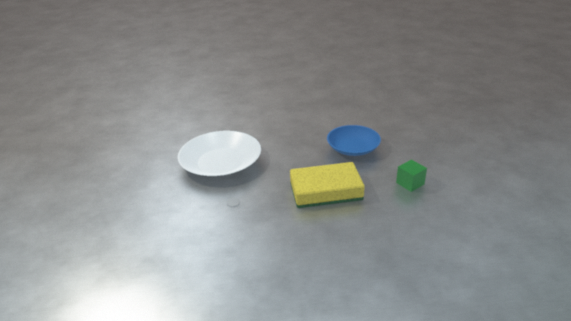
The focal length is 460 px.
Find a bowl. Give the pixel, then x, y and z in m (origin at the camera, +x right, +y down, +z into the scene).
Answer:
(353, 140), at (0.134, -0.040, 0.909)

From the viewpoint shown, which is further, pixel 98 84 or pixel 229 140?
pixel 98 84

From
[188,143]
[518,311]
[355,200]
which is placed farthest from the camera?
[188,143]

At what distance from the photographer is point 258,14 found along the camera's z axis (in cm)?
165.2

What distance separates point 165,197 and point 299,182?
22.9cm

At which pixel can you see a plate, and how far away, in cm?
[219, 153], 88.9 cm

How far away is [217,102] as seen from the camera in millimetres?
1081

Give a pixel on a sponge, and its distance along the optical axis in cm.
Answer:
[326, 185], 74.8 cm

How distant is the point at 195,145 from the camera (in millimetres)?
894

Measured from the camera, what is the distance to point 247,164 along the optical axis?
0.83m

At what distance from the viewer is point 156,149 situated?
3.013ft

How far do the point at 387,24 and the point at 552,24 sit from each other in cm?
50.7

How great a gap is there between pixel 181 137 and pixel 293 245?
39.3cm

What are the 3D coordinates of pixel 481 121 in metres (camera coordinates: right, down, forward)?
(0.406, -0.081, 0.958)

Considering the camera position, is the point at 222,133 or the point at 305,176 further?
the point at 222,133

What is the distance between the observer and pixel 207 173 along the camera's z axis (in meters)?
0.83

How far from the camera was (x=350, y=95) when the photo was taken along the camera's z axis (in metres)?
1.08

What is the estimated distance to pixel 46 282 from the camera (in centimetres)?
64.0

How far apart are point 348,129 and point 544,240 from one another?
39.9 centimetres

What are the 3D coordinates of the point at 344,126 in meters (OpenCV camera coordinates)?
(0.118, -0.067, 0.920)

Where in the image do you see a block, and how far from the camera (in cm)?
[411,175], 75.8 cm
